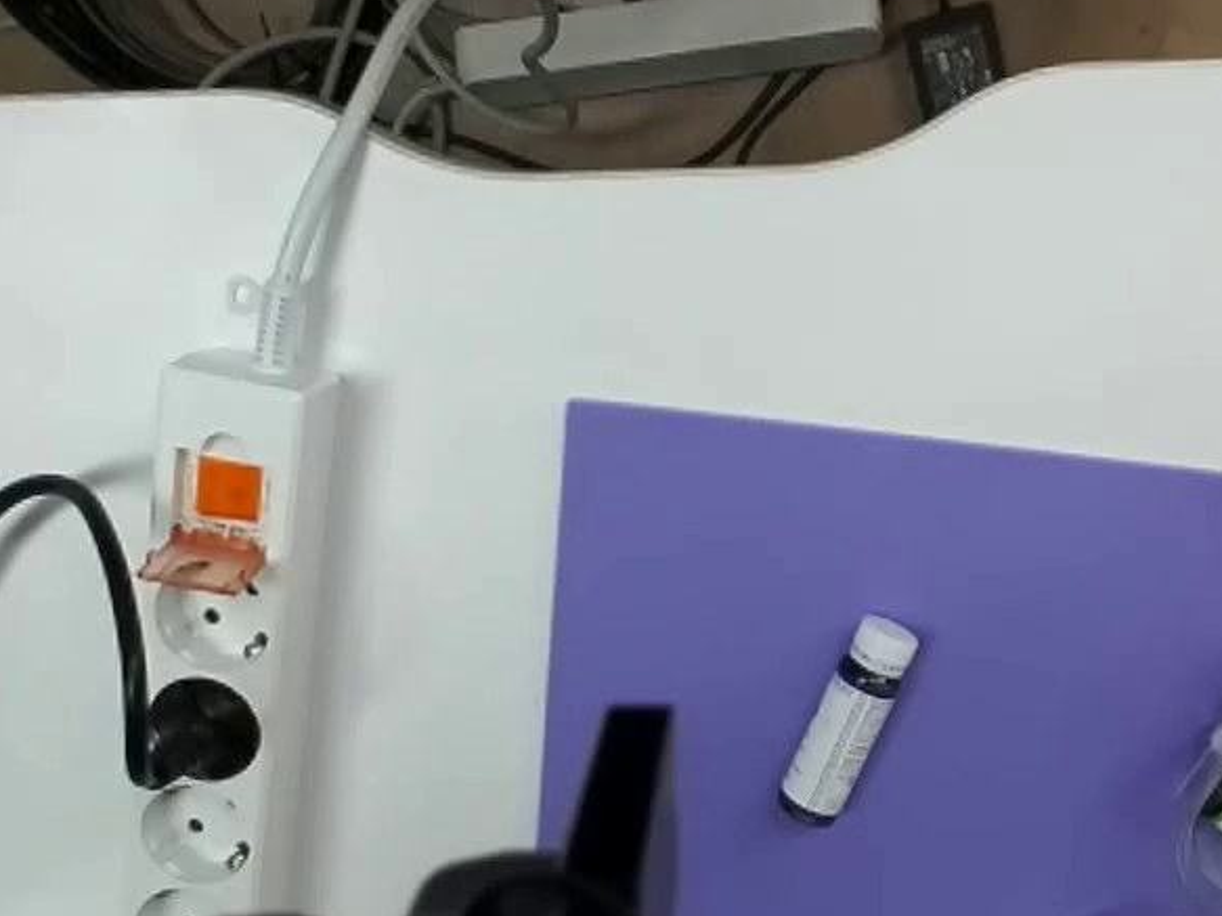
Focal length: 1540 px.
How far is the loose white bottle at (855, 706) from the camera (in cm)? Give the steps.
Real span: about 8.1 cm
Edge pixels: (801, 818), (896, 622)
Span in pixels = sqrt((896 - 801)^2 + (818 - 622)^2) = 218 px
Depth = focal length * real span / span in pixels = 1540 * 8.1 / 218 = 57.2 cm
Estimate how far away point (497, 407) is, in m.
0.542
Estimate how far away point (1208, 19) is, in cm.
130.7
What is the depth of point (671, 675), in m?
0.565
